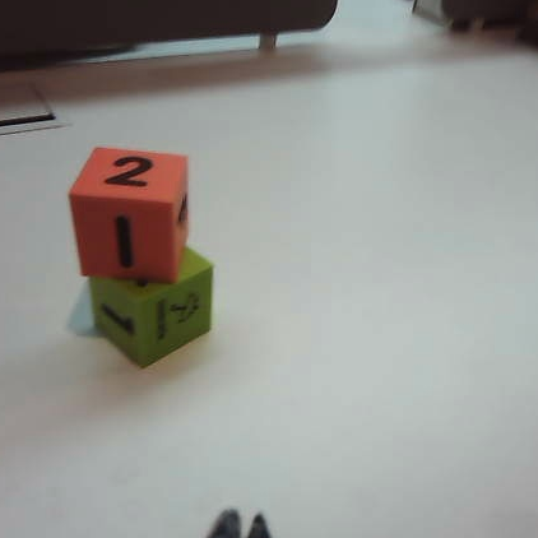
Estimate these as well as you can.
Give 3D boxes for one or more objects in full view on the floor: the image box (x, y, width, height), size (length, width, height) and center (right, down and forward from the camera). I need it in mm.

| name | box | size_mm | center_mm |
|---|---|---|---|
| green cube | [89, 247, 124, 120] | [56, 47, 50] | [-68, 21, 345] |

